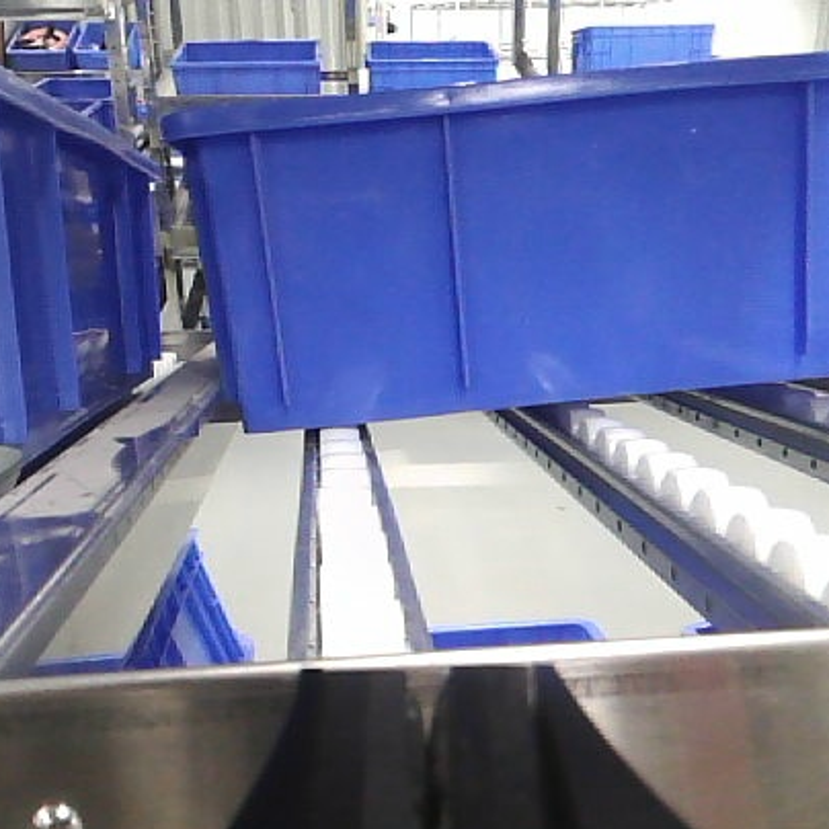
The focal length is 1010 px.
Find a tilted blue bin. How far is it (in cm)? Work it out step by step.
Pixel: (622, 228)
Endpoints: (614, 73), (642, 392)
Span in the image = √((642 - 614)² + (392 - 73)²) = 320 px
Actual span ≈ 16.9 cm
Distance from the camera = focal length × actual span / span in the image = 1010 × 16.9 / 320 = 53.3 cm
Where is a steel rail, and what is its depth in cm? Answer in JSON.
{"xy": [9, 803], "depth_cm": 16.6}
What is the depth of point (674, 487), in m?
0.411
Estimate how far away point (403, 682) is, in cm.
10.1
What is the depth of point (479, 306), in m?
0.550
